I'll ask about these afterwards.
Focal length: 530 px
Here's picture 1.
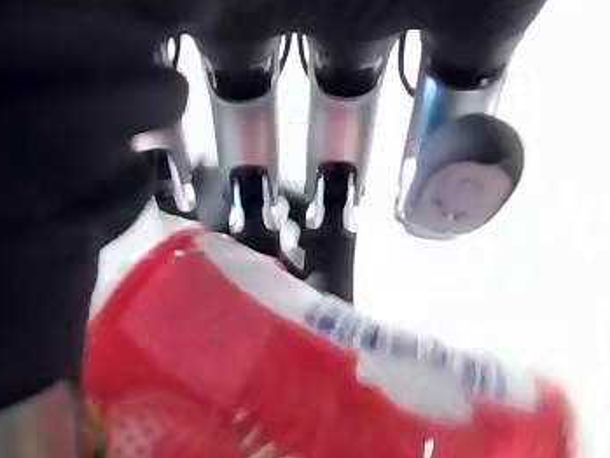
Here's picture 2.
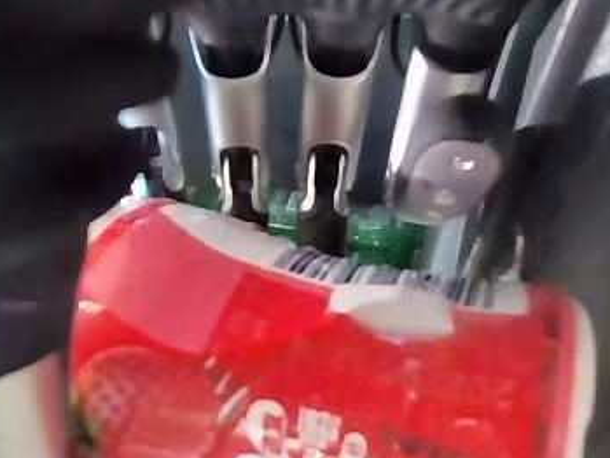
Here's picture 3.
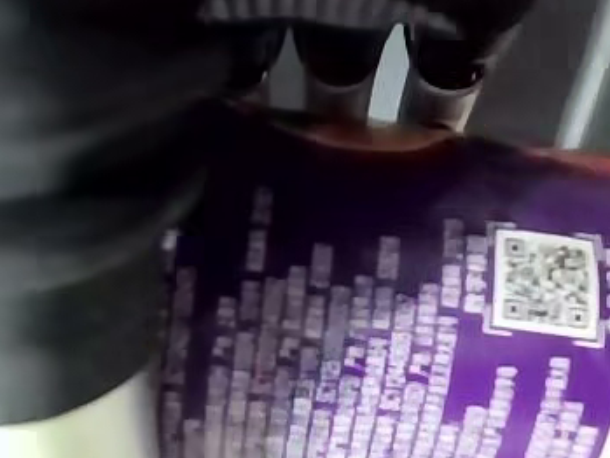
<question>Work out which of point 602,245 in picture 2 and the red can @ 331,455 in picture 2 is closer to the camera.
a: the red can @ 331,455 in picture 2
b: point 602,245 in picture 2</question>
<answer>a</answer>
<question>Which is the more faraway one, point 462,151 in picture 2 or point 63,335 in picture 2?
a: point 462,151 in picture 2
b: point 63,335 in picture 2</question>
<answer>a</answer>
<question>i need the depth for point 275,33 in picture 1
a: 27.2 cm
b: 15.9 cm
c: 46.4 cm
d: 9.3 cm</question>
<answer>d</answer>
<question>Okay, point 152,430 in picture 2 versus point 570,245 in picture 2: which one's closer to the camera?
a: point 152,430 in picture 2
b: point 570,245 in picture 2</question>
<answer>a</answer>
